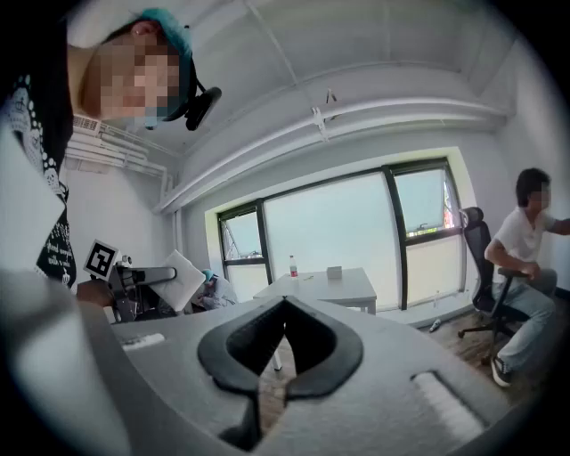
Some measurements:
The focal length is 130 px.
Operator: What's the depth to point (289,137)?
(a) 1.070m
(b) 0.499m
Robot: a
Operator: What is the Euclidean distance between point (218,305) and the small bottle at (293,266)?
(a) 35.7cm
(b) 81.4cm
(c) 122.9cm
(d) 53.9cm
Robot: c
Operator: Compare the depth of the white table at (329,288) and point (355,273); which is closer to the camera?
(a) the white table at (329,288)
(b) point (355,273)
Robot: a
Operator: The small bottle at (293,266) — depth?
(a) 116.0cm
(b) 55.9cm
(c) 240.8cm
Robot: a
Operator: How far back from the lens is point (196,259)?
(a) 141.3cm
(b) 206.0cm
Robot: b
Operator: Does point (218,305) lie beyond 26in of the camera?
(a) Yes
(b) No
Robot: a
